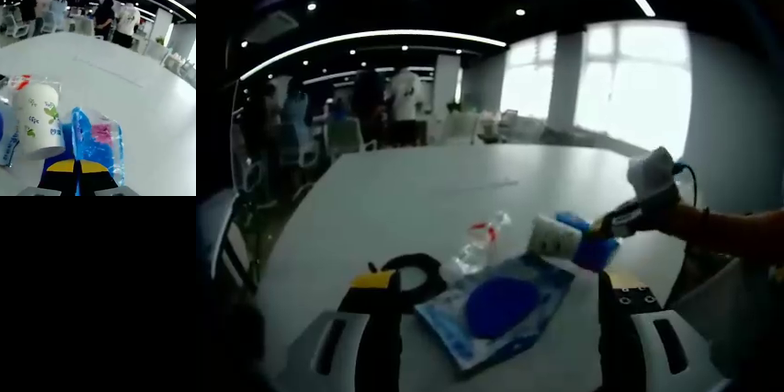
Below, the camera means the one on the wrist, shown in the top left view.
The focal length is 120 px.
> Quick one: depth of the cup at (39, 123), in cm? Round it. Don't use digits.
eleven centimetres
> The table at (156, 116) — depth, in cm? Round it. Don't use digits.
thirty centimetres
> What's the distance from my viewpoint to the tissue pack at (95, 141), in cm? Round it. Don't use digits.
twelve centimetres
> How far does the spot at (126, 75) lie from the point of view of this shot, in cm? Round it. Don't use digits.
forty-five centimetres
> Looking at this photo, is the spot at (85, 138) or the spot at (42, 19) farther from where the picture was taken?
the spot at (42, 19)
> What distance is the spot at (27, 100) from the camera at, in cm? Round it. Don't use digits.
twelve centimetres
